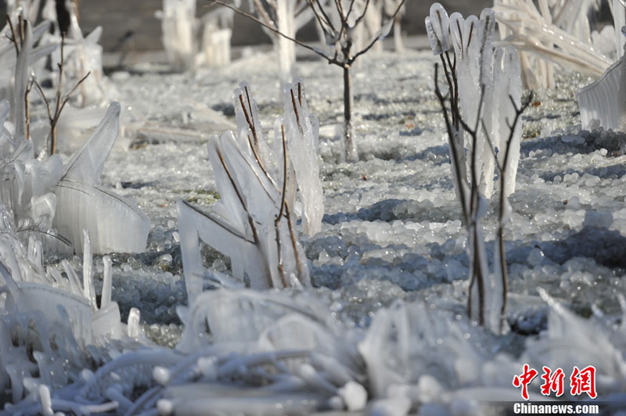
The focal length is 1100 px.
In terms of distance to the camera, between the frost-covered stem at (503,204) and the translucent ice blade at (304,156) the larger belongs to the translucent ice blade.
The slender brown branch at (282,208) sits 2.19 m from the camera.
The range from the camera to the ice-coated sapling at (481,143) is 2.63 m.
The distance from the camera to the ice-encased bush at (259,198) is 2.25 m.
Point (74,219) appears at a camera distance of 2.66 m.
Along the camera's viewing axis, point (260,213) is 2.25 m out.
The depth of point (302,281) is 2.20 m.
